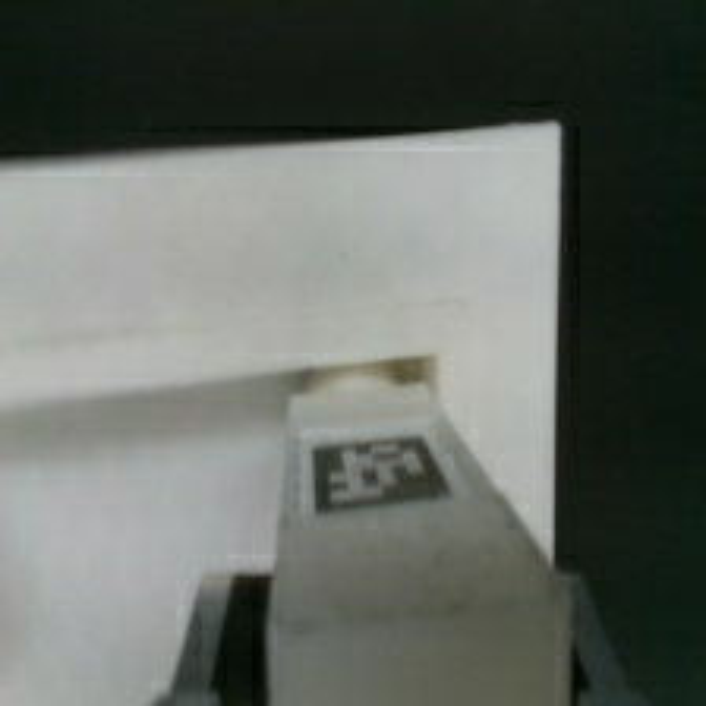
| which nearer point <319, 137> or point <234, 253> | point <234, 253> |
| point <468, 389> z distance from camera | 0.112m |
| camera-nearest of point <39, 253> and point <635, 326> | point <39, 253> |
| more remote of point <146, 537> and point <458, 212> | point <146, 537> |
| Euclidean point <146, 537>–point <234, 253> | 0.064m |
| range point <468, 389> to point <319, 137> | 0.054m |
